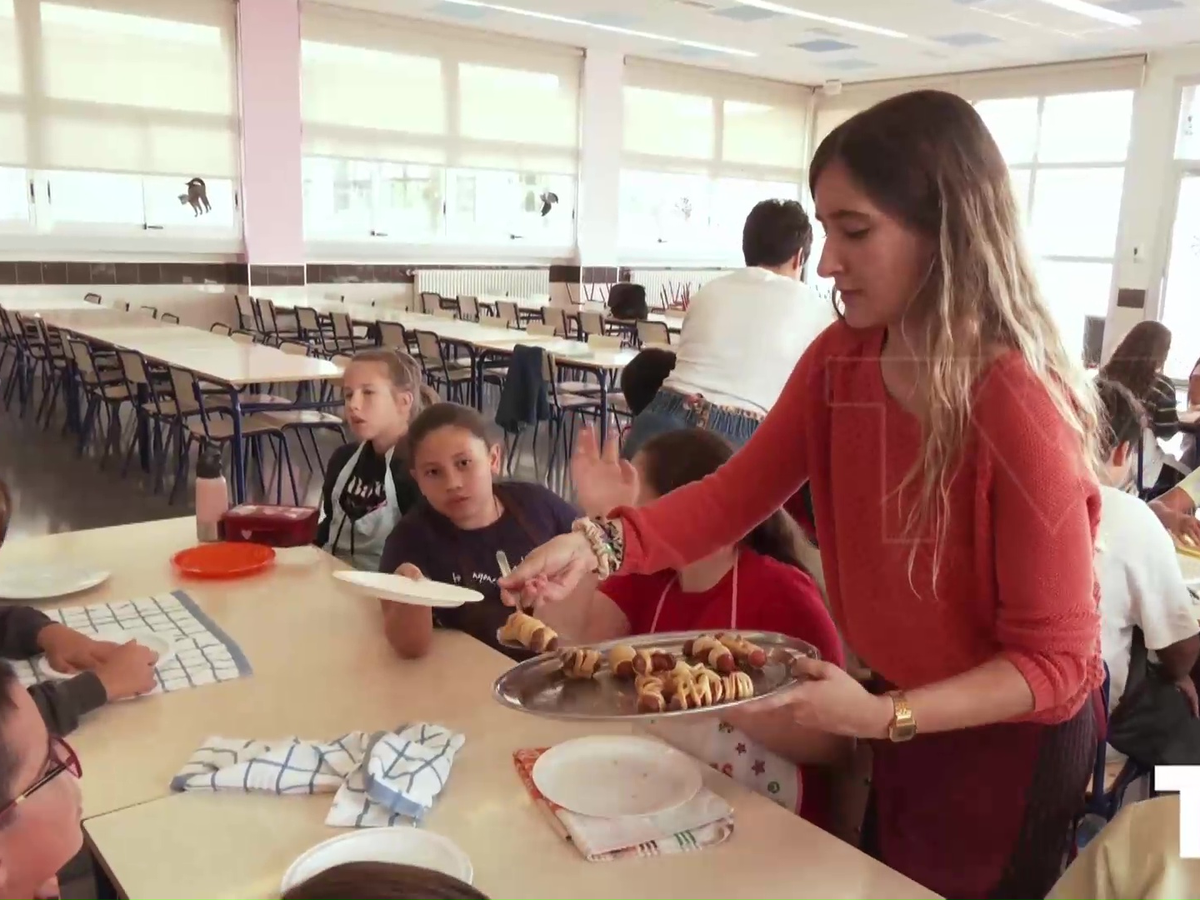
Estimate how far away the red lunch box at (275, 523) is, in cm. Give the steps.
Edges: (220, 521), (318, 528)
Physical size ≈ 22.5 cm
Apparent size = sqrt((318 - 220)^2 + (528 - 521)^2) = 98 px
Focal length ≈ 1030 px
Depth = focal length * physical size / apparent size = 1030 * 22.5 / 98 = 236.5 cm
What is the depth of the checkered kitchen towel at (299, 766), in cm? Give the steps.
Edges: (171, 786), (450, 772)
Physical size ≈ 35.1 cm
Apparent size = sqrt((450 - 171)^2 + (786 - 772)^2) = 279 px
Depth = focal length * physical size / apparent size = 1030 * 35.1 / 279 = 129.6 cm
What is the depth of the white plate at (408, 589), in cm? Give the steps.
Edges: (332, 575), (483, 598)
Physical size ≈ 21.0 cm
Apparent size = sqrt((483 - 332)^2 + (598 - 575)^2) = 153 px
Depth = focal length * physical size / apparent size = 1030 * 21.0 / 153 = 141.4 cm
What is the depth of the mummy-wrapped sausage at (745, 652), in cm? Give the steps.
Edges: (717, 637), (764, 665)
Physical size ≈ 6.7 cm
Apparent size = sqrt((764 - 717)^2 + (665 - 637)^2) = 55 px
Depth = focal length * physical size / apparent size = 1030 * 6.7 / 55 = 125.5 cm
